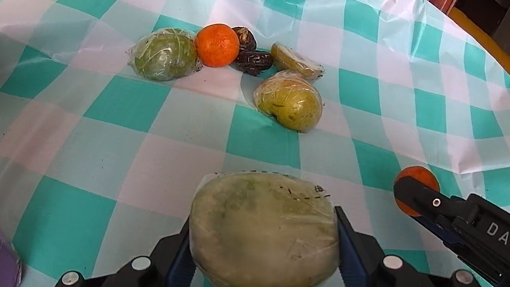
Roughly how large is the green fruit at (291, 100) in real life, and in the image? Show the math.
Real size ≈ 5.8 cm
Endpoints: (263, 81), (319, 118)
Apparent size = √((319 − 263)² + (118 − 81)²) = 67 px
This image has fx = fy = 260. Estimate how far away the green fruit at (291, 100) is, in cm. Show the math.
Distance = focal length × real size / apparent size = 260 × 5.8 / 67 = 22.5 cm
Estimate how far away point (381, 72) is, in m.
0.310
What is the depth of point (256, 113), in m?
0.218
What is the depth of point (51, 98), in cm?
15.1
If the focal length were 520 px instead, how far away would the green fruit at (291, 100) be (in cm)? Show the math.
Distance = focal length × real size / apparent size = 520 × 5.8 / 67 = 45.0 cm
